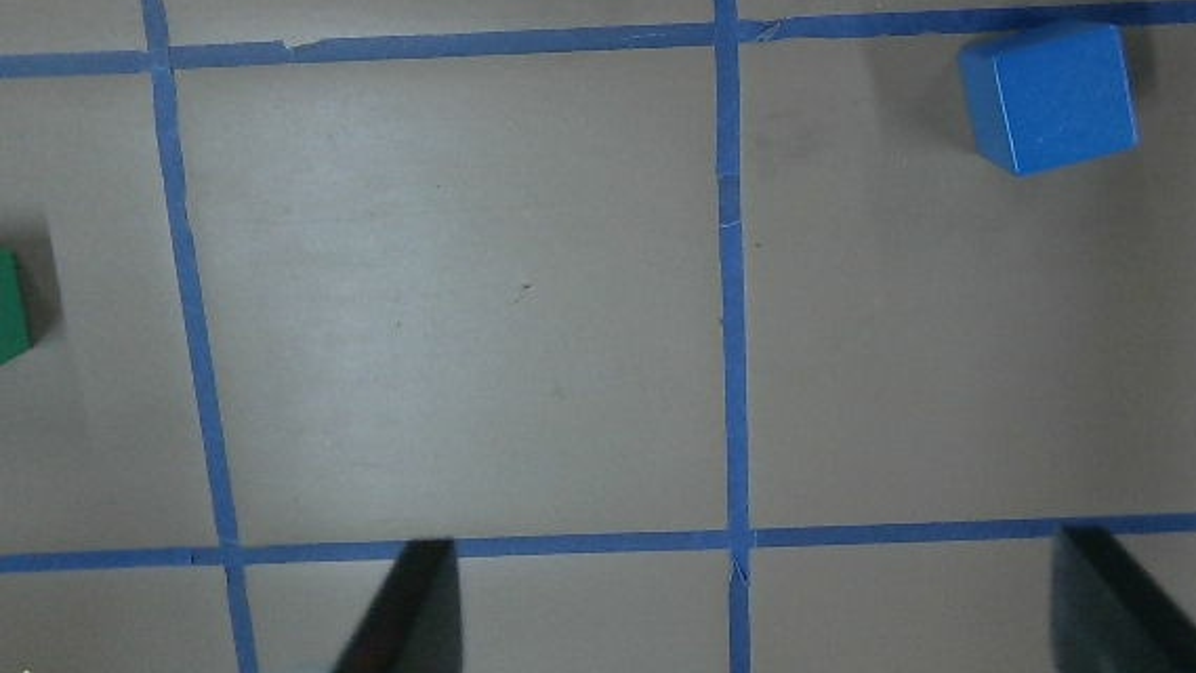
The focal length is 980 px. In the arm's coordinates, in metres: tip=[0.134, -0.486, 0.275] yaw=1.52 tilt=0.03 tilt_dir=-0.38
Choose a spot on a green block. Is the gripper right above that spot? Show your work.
Green block: at (15, 339)
Spot straight below the gripper: (711, 243)
Error right in the picture ≈ -0.314 m
Error up in the picture ≈ -0.037 m
Picture right, in the arm's axes = (cos(yaw), sin(yaw)) = (cos(1.52), sin(1.52)) = (0.051, 0.999)
Picture up, in the arm's axes = (-sin(yaw), cos(yaw)) = (-0.999, 0.051)
Move = error right × picture right + error up × picture up = -0.314 × (0.051, 0.999) + (-0.037) × (-0.999, 0.051) = (0.021, -0.316) m
New position = tip + move = (0.134, -0.486) + (0.021, -0.316) = (0.155, -0.802) m
Length of the move = √(0.021² + (-0.316)²) = 0.317 m
Lined up (within 0.02 m)? 0.317 ≥ 0.02, so no
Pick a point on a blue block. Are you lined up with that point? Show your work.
Blue block: at (1047, 91)
Spot straight below the gripper: (711, 243)
Error right in the picture ≈ 0.127 m
Error up in the picture ≈ 0.066 m
Picture right, in the arm's axes = (cos(yaw), sin(yaw)) = (cos(1.52), sin(1.52)) = (0.051, 0.999)
Picture up, in the arm's axes = (-sin(yaw), cos(yaw)) = (-0.999, 0.051)
Move = error right × picture right + error up × picture up = 0.127 × (0.051, 0.999) + 0.066 × (-0.999, 0.051) = (-0.059, 0.130) m
New position = tip + move = (0.134, -0.486) + (-0.059, 0.130) = (0.075, -0.356) m
Length of the move = √((-0.059)² + 0.130²) = 0.143 m
Lined up (within 0.02 m)? 0.143 ≥ 0.02, so no
